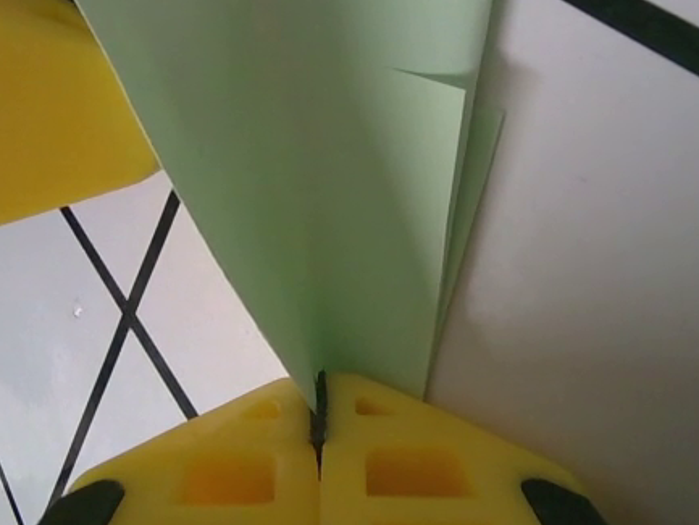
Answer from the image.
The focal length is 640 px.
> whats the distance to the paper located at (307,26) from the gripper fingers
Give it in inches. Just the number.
2.2
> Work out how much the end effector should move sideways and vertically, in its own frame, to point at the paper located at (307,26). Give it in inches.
0.1 to the left / 2.1 up
